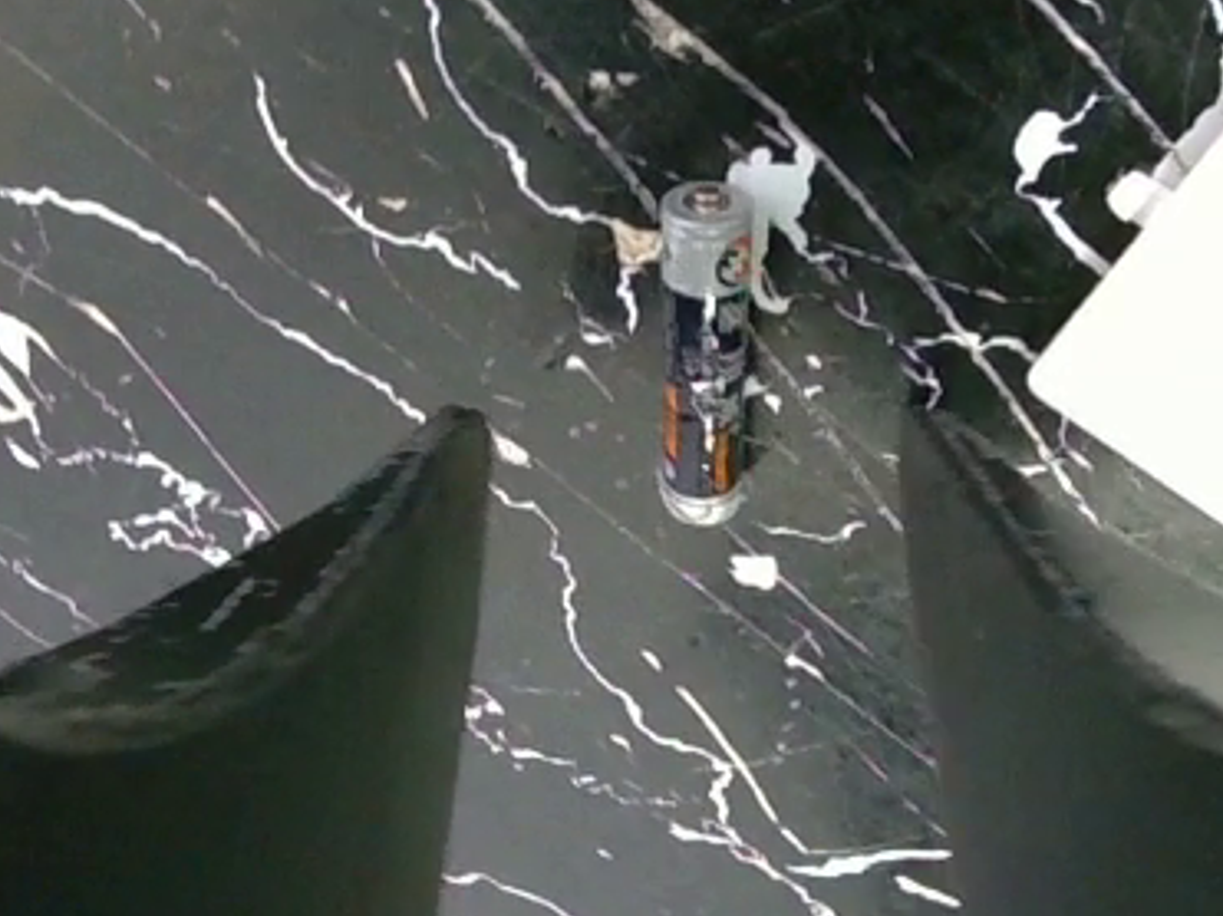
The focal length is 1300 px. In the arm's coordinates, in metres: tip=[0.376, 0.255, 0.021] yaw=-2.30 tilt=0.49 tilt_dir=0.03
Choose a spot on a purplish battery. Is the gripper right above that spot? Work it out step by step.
Purplish battery: pixel (707, 219)
Going straight down, the gripper lands at: (713, 430)
Gap right in the picture: about -0.001 m
Gap up in the picture: about 0.028 m
Picture right, in the arm's axes = (cos(yaw), sin(yaw)) = (cos(-2.30), sin(-2.30)) = (-0.666, -0.746)
Picture up, in the arm's axes = (-sin(yaw), cos(yaw)) = (0.746, -0.666)
Move = gap right * picture right + gap up * picture up = -0.001 * (-0.666, -0.746) + 0.028 * (0.746, -0.666) = (0.022, -0.018) m
Goal = tip + move = (0.376, 0.255) + (0.022, -0.018) = (0.398, 0.237) m
Length of the move = sqrt(0.022^2 + (-0.018)^2) = 0.028 m
Lined up (within 0.02 m)? 0.028 >= 0.02, so no
